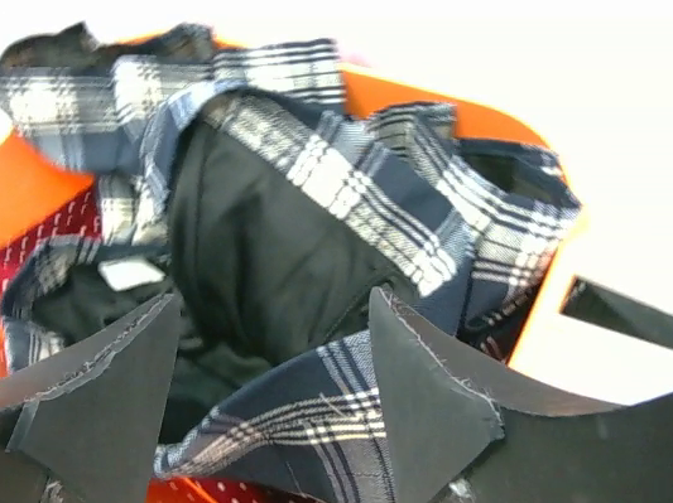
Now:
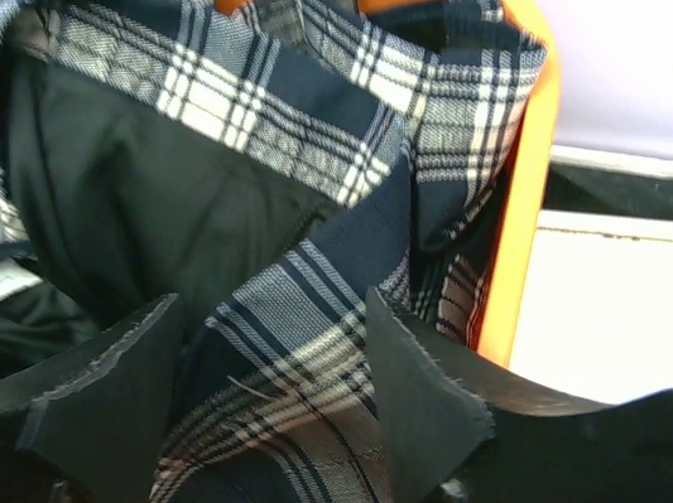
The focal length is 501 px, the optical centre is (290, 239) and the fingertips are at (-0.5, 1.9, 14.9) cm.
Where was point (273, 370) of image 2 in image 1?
[353, 396]
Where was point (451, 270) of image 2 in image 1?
[482, 346]
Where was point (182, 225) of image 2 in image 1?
[285, 262]
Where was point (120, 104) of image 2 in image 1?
[263, 168]
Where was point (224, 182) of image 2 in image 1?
[323, 239]
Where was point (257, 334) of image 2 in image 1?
[349, 368]
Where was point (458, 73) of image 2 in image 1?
[516, 210]
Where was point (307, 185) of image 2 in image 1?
[384, 256]
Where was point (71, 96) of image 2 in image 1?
[230, 156]
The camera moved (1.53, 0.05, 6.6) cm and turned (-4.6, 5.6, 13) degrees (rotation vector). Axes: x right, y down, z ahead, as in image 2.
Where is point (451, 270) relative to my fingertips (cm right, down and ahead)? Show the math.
Match in image 1: (482, 346)
Lens distortion: small, but the point shifts too little to triangulate reliably
Depth ~ 19.6 cm
Right of the camera = (x - centre x) * depth / focal length = (451 - 290) * 19.6 / 501 = 6.3 cm
Down from the camera = (y - centre y) * depth / focal length = (270 - 239) * 19.6 / 501 = 1.2 cm
Offset = (right, down, depth) - fingertips = (6.3, 1.2, 19.6) - (-0.5, 1.9, 14.9) = (6.8, -0.7, 4.7) cm
Is that point where the fingertips would close? no
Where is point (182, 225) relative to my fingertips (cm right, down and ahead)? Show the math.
Match in image 1: (285, 262)
Lens distortion: small
With the camera's turn undone = (285, 262) rotated by (4.6, -5.6, -13) degrees = (237, 228)
Parallax in x = 237 - 182 = 55 px
Pixels from centre = 237 - 290 = -53 px
Depth = (focal length * move right - pixels from centre * move ahead) / parallax = (501 * 1.53 - (-53) * 6.6) / 55 = (766.53 - (-349.8)) / 55 = 1116.33 / 55 = 20.3 cm
Right of the camera = (x - centre x) * depth / focal length = (182 - 290) * 20.3 / 501 = -4.4 cm
Down from the camera = (y - centre y) * depth / focal length = (225 - 239) * 20.3 / 501 = -0.6 cm
Offset = (right, down, depth) - fingertips = (-4.4, -0.6, 20.3) - (-0.5, 1.9, 14.9) = (-3.9, -2.5, 5.4) cm
Is that point where the fingertips would close? no
